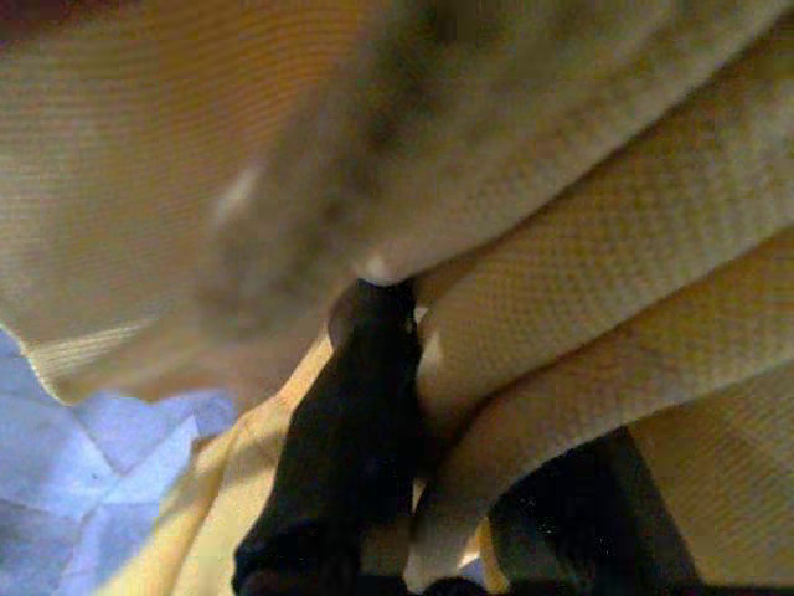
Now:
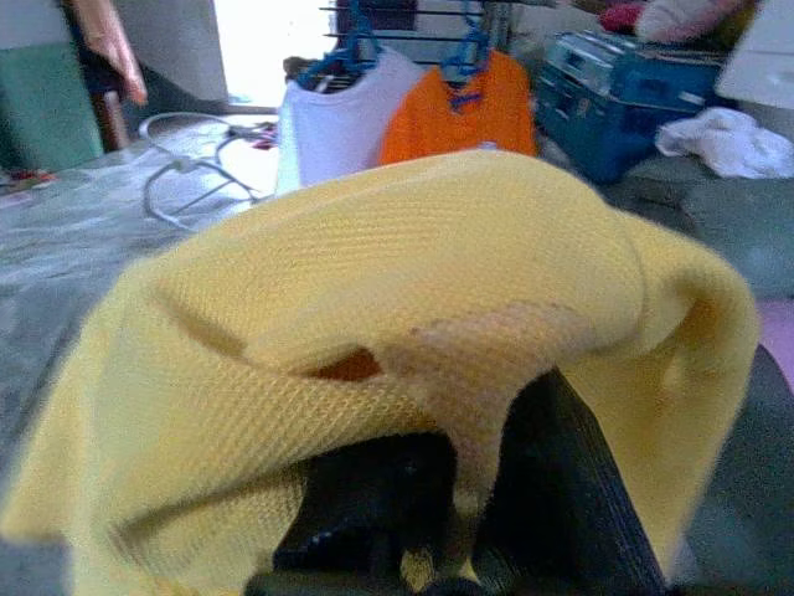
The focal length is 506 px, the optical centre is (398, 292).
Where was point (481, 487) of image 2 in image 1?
moved
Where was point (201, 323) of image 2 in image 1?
moved
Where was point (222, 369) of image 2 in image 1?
moved
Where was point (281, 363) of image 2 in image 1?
moved
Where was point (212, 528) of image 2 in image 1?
moved
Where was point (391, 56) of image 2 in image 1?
out of view
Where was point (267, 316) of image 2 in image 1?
moved
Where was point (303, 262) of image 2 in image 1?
moved
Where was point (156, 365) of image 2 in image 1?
moved
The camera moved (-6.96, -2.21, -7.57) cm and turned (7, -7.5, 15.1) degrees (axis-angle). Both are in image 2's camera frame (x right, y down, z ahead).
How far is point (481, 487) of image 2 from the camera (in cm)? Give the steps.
Match in image 1: it moved, so can't triangulate
Depth by eye ~ 6.1 cm
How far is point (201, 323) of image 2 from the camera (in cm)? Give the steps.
Match in image 1: it moved, so can't triangulate
Depth by eye ~ 6.8 cm
